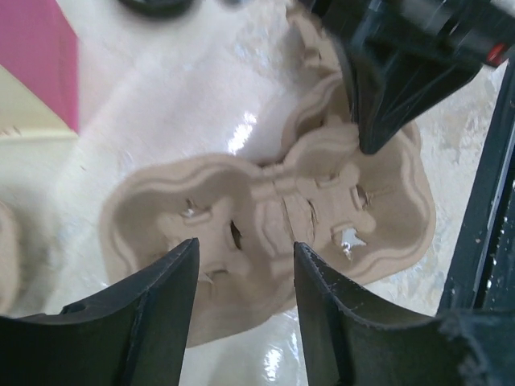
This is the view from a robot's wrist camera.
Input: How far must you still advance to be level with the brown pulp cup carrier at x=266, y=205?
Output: 4.2 cm.
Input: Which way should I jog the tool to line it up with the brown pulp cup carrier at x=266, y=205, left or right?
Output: Right.
